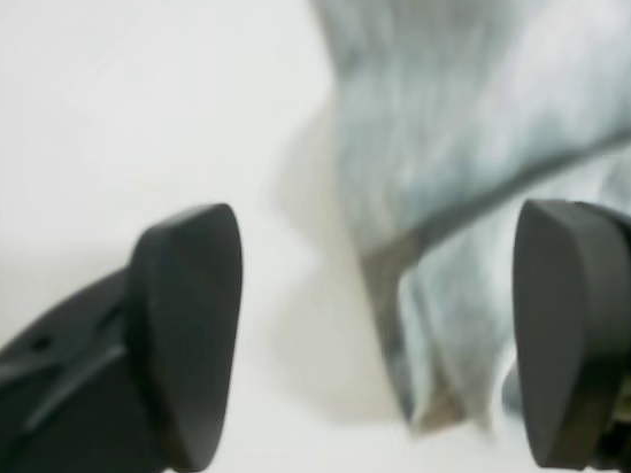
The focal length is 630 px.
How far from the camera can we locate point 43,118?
21.8cm

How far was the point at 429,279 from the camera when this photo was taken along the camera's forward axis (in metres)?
0.196

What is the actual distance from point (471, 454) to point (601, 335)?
0.460 ft

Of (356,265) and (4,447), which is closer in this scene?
(4,447)

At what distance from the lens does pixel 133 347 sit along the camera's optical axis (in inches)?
3.38

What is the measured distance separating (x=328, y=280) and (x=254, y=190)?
3.7 centimetres

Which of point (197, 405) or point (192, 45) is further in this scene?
point (192, 45)

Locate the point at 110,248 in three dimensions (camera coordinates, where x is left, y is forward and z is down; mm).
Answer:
(67, 220, 5)

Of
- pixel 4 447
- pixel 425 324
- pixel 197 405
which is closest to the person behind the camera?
pixel 4 447

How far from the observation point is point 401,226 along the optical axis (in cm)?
19.6

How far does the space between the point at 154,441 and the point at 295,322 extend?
0.118 m

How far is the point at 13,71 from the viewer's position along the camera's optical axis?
0.218 meters

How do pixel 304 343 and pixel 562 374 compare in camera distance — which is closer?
pixel 562 374

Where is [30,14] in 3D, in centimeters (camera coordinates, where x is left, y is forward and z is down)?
(8.8, 21.4, -6.9)

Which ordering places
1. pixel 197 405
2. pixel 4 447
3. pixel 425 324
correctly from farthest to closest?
pixel 425 324, pixel 197 405, pixel 4 447

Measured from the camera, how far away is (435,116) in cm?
19.0

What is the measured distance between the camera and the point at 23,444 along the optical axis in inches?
2.82

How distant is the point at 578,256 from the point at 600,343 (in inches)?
0.48

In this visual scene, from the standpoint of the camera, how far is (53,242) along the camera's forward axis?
0.224 metres

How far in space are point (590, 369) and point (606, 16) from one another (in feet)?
0.452

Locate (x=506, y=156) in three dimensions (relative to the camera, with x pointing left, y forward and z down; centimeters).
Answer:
(-5.8, 18.7, -2.4)

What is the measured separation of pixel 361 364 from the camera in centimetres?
20.7

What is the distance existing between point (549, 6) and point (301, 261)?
0.354ft
